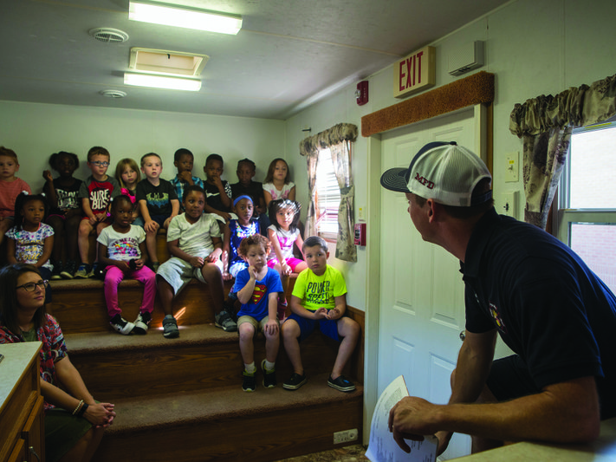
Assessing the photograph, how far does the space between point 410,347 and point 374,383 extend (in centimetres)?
51

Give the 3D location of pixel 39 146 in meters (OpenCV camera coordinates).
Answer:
(-2.58, -0.81, 4.14)

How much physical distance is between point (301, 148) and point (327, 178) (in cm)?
51

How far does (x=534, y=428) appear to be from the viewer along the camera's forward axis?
76 cm

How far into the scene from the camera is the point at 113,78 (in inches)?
128

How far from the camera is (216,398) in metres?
2.78

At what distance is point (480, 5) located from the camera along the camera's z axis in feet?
6.43

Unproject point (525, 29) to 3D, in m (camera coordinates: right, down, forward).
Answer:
(0.96, -0.88, 1.84)

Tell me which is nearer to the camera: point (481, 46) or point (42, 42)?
point (481, 46)

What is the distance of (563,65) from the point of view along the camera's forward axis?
66.3 inches

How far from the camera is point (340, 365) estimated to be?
9.83 ft

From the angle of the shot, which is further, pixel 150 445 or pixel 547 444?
pixel 150 445

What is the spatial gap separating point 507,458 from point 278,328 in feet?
7.63

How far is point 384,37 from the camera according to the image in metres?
2.33

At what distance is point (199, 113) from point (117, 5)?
2.51 metres

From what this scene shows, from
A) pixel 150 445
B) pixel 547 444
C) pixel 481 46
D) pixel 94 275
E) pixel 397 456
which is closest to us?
pixel 547 444

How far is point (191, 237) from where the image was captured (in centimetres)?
369

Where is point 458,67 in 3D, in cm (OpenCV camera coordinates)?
(76, -83, 212)

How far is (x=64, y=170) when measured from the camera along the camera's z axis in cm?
407

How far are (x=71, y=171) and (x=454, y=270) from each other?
3.64m

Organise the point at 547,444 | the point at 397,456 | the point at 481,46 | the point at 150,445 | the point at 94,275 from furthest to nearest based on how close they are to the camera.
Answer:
the point at 94,275, the point at 150,445, the point at 481,46, the point at 397,456, the point at 547,444

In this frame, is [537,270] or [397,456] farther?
[397,456]

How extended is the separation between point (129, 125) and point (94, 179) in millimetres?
691
